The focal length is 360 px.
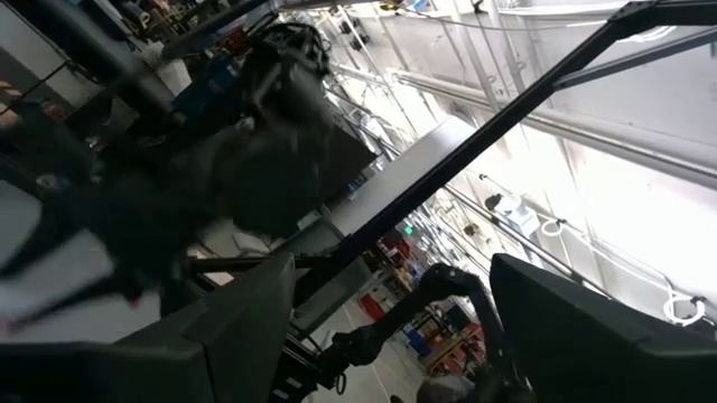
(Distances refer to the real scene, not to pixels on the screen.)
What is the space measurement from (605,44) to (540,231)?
4.302 metres

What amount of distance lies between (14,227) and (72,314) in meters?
0.133

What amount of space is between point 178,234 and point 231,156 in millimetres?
68

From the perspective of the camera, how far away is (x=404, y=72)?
15.978 feet

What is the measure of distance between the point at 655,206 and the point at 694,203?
0.326m

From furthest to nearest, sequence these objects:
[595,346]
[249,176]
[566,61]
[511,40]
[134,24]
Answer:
[511,40] → [134,24] → [566,61] → [249,176] → [595,346]

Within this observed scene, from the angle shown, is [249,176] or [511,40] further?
[511,40]

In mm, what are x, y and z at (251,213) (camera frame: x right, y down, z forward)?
(-73, 5, 239)

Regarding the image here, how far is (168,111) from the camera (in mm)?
859

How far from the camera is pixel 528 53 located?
9.910 ft

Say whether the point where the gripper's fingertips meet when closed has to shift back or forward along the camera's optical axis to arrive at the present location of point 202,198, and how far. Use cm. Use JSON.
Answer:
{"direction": "forward", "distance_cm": 14.4}

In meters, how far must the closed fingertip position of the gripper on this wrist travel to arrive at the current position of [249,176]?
0.151

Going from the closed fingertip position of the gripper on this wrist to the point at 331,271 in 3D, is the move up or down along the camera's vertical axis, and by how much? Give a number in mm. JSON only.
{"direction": "down", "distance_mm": 114}

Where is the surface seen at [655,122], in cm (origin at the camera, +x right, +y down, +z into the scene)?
(206.9, -58.1, 252.3)

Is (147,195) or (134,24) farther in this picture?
(134,24)

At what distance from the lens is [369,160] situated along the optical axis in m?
4.877

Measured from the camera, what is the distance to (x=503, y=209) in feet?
15.950

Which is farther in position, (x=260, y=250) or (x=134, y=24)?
(x=260, y=250)

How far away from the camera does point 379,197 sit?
4.793 meters

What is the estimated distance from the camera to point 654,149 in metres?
2.585

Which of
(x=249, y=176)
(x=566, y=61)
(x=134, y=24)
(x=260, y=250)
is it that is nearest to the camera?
(x=249, y=176)

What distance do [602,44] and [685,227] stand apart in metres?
3.077

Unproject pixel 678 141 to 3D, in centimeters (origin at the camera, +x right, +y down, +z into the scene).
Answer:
(218.1, -43.7, 247.1)

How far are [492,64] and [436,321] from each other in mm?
3534

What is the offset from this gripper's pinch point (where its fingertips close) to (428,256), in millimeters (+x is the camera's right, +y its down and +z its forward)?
(979, 748, 5266)

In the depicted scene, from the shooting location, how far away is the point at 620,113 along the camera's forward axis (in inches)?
106.78

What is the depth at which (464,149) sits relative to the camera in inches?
28.74
